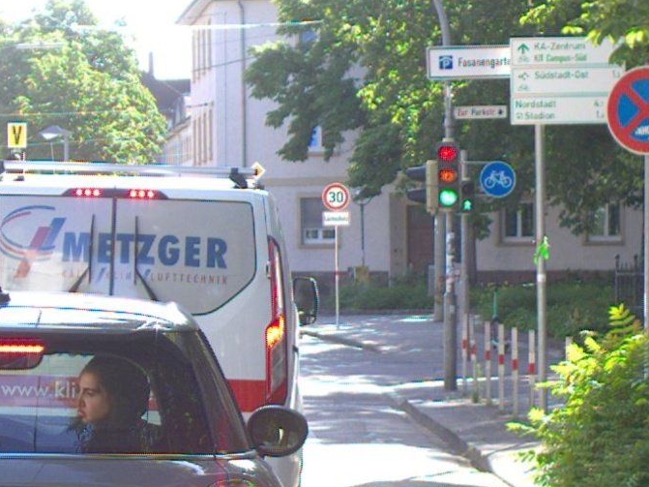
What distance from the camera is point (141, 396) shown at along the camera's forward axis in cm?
930

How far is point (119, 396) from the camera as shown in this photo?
922 cm

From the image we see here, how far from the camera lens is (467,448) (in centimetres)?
2951

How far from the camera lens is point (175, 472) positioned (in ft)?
27.7

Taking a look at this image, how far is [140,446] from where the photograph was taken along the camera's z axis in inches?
334

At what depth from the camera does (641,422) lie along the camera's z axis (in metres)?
21.1

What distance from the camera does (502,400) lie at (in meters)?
36.5

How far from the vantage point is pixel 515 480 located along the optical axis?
26.0 metres
